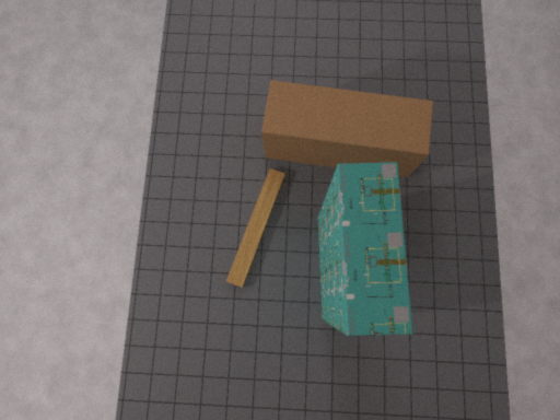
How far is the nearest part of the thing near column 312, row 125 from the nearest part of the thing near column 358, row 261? 2.8 inches
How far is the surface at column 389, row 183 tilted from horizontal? 0 deg
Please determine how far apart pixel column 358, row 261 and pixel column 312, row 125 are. 9.4 inches
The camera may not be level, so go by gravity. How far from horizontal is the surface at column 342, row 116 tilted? 0 deg
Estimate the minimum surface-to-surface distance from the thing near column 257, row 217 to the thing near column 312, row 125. 0.7 inches
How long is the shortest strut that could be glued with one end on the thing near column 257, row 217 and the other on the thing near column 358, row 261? 2.7 inches
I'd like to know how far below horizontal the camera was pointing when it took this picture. 77 deg
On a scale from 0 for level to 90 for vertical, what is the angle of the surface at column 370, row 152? 89 deg
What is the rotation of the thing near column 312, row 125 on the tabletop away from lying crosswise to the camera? 9 deg
